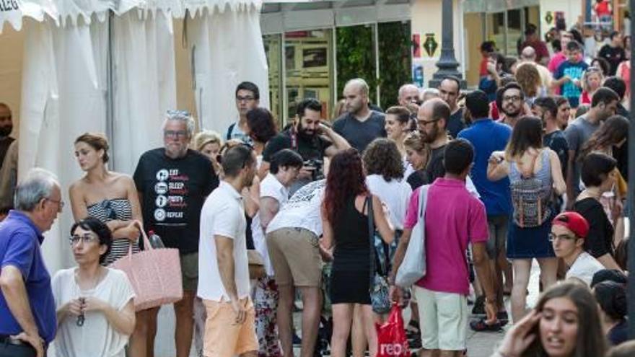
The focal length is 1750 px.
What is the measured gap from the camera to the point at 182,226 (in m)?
12.5

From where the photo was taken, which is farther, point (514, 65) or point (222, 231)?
point (514, 65)

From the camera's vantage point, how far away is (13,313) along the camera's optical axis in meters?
9.58

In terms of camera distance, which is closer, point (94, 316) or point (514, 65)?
point (94, 316)

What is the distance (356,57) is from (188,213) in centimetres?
1128

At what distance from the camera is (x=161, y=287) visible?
11.8 m

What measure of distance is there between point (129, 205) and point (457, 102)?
5969 millimetres

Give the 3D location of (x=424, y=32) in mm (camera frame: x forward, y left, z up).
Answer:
(31344, -1914, 2617)

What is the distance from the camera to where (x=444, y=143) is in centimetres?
1355

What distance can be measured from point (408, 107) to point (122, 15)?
5122 mm

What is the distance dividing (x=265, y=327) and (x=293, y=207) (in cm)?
114

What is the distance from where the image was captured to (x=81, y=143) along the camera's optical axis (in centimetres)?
1195

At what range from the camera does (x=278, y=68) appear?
21172mm

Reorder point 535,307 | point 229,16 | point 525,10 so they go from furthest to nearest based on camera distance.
point 525,10 > point 229,16 > point 535,307

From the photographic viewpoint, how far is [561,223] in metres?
10.6

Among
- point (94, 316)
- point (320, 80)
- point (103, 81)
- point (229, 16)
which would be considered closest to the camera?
point (94, 316)

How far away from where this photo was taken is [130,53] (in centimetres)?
1334

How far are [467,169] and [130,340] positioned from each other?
2591 millimetres

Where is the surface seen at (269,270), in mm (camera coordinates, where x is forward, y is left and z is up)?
(13055, 357, -682)

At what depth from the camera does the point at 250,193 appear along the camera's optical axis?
12883 mm

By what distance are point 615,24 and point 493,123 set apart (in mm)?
30447

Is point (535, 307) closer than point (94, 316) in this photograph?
Yes

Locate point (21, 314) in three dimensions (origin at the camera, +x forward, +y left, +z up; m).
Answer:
(9.52, 1.61, -0.74)
